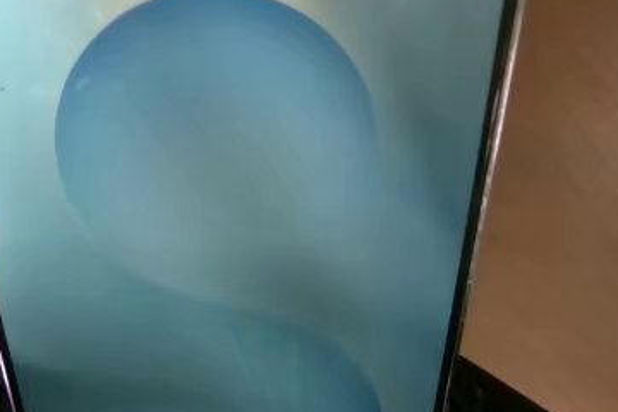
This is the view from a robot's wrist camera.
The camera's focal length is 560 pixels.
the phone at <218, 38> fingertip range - 2.3 in
